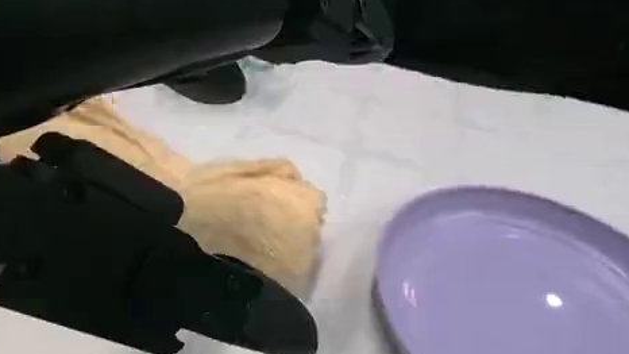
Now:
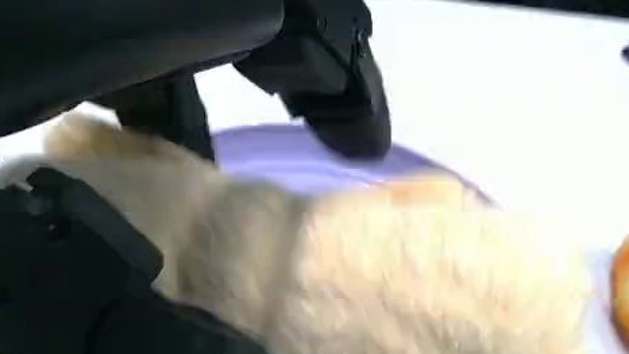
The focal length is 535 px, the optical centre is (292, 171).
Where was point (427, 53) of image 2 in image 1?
[591, 147]
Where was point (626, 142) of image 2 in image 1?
out of view
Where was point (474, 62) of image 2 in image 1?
out of view
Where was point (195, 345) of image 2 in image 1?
moved
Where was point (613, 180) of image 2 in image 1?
out of view
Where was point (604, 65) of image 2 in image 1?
out of view
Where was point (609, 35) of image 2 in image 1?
out of view
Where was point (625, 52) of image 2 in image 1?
out of view
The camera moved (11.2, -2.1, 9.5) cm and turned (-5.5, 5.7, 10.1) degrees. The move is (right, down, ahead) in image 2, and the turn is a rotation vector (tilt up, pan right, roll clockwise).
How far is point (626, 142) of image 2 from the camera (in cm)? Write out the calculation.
Match in image 1: out of view, so can't triangulate
Estimated depth ≈ 34.7 cm
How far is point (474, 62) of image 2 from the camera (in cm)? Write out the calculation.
Match in image 1: out of view, so can't triangulate
Estimated depth ≈ 41.3 cm
